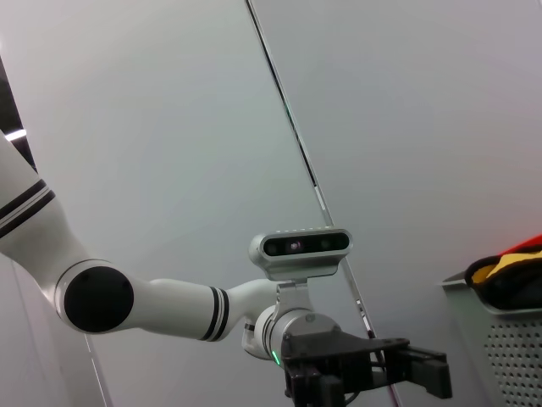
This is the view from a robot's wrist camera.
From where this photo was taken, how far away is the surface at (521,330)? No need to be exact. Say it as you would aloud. forty-nine centimetres
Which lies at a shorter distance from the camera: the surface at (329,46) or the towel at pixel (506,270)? the towel at pixel (506,270)
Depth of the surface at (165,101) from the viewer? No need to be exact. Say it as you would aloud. seventy-two centimetres
